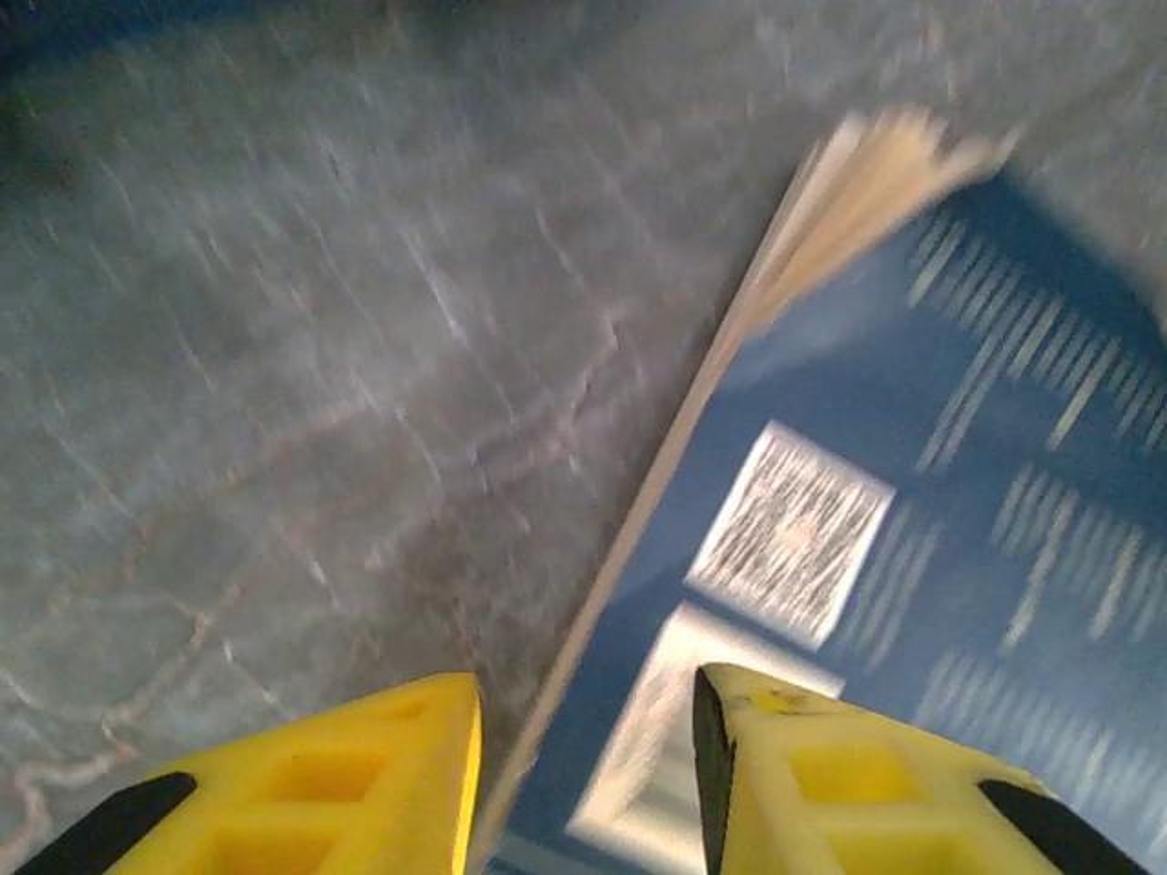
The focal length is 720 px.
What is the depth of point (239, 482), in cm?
10.6
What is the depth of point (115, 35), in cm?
10.9
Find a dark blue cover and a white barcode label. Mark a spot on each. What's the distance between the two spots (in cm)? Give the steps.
Dark blue cover: pixel (978, 363), depth ≈ 13.2 cm
White barcode label: pixel (788, 542), depth ≈ 12.1 cm
Gap in the image plane ≈ 5.0 cm
Depth gap = 13.2 − 12.1 = 1.1 cm
Distance = √(gap in the image plane² + depth gap²) = √(5.0² + 1.1²) = 5.1 cm
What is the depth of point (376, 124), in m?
0.115
